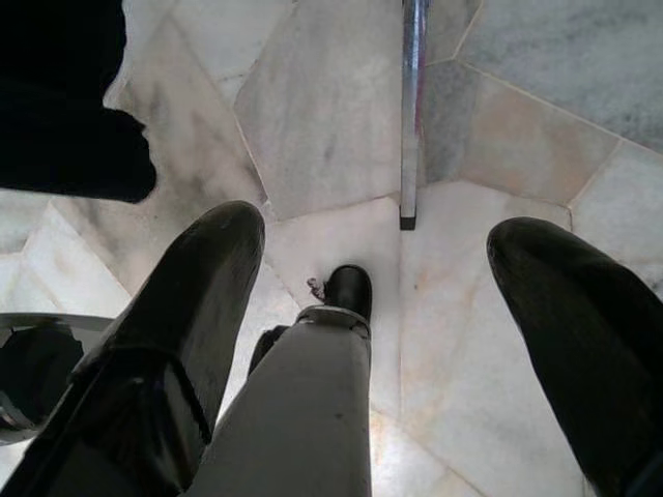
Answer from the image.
Operator: Check: pixel [271, 270] nearer than 290 millimetres to camera?
(A) No
(B) Yes
Robot: A
Operator: Nearer to camera: pixel [487, 44], or pixel [624, 287]?
(A) pixel [487, 44]
(B) pixel [624, 287]
Robot: B
Operator: Please tell me the depth of pixel [392, 321] as seen from the camera.
(A) 1317 millimetres
(B) 148 millimetres
(C) 306 millimetres
(D) 635 millimetres
Robot: D
Operator: Does pixel [614, 130] fall at a range of less than 1400 millimetres from the camera?
(A) Yes
(B) No
Robot: A
Operator: Can you tell if pixel [35, 218] is closer to the camera than pixel [424, 321]?
(A) No
(B) Yes
Robot: A
